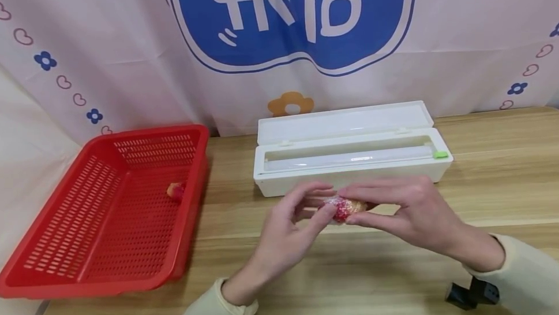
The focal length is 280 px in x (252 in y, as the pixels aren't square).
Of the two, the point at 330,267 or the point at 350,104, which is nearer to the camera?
the point at 330,267

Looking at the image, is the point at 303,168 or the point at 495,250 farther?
the point at 303,168

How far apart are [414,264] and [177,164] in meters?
0.511

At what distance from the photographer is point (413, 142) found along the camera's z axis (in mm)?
525

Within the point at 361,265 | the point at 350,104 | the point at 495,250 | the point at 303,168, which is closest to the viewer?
the point at 495,250

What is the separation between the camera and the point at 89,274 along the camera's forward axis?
49.6cm

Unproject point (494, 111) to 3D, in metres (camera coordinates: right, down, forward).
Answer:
(0.496, -0.117, 0.626)

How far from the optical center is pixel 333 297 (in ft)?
1.327

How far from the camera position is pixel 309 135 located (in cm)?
53.6

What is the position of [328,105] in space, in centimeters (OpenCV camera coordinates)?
(11.0, -12.9, 62.2)

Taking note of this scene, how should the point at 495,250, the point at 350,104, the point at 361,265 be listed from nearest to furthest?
1. the point at 495,250
2. the point at 361,265
3. the point at 350,104

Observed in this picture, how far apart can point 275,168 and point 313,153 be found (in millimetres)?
82

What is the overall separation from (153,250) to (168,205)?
10.0 centimetres

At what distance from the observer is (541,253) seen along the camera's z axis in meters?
0.274

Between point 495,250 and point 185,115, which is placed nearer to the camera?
point 495,250

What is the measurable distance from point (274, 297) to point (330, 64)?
46.4cm

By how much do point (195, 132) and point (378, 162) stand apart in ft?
1.204

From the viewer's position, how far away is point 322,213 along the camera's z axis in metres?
0.319

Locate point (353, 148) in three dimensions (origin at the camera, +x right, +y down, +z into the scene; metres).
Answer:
(0.141, -0.018, 0.527)

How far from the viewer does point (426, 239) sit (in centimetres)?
28.3

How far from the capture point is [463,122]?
0.612 meters

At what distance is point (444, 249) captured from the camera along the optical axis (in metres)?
0.283

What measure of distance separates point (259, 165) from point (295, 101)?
0.630 feet
